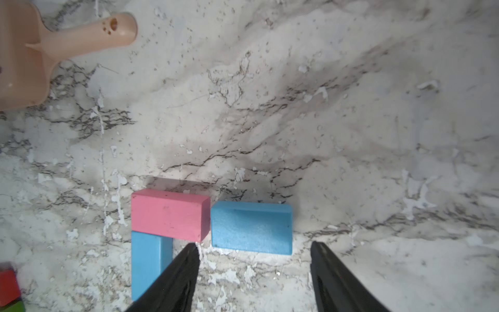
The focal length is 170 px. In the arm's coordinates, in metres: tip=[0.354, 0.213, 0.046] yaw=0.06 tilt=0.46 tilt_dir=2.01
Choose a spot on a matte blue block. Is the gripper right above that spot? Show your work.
Matte blue block: at (252, 226)
Spot straight below the gripper: (257, 236)
Error right in the image ≈ -0.004 m
Error up in the image ≈ 0.005 m
Image right, in the arm's axes = (cos(yaw), sin(yaw)) = (cos(0.06), sin(0.06)) = (0.998, 0.060)
Image up, in the arm's axes = (-sin(yaw), cos(yaw)) = (-0.060, 0.998)
Move = error right · image right + error up · image up = -0.004 · (0.998, 0.060) + 0.005 · (-0.060, 0.998) = (-0.004, 0.005) m
Goal = tip + move = (0.354, 0.213) + (-0.004, 0.005) = (0.350, 0.218) m
Distance to move = √((-0.004)² + 0.005²) = 0.006 m
Lined up (within 0.02 m)? 0.006 < 0.02, so yes
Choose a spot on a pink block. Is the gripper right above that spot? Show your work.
Pink block: at (172, 215)
Spot straight below the gripper: (257, 236)
Error right in the image ≈ -0.065 m
Error up in the image ≈ 0.007 m
Image right, in the arm's axes = (cos(yaw), sin(yaw)) = (cos(0.06), sin(0.06)) = (0.998, 0.060)
Image up, in the arm's axes = (-sin(yaw), cos(yaw)) = (-0.060, 0.998)
Move = error right · image right + error up · image up = -0.065 · (0.998, 0.060) + 0.007 · (-0.060, 0.998) = (-0.065, 0.003) m
Goal = tip + move = (0.354, 0.213) + (-0.065, 0.003) = (0.289, 0.216) m
Distance to move = √((-0.065)² + 0.003²) = 0.065 m
Lined up (within 0.02 m)? 0.065 ≥ 0.02, so no
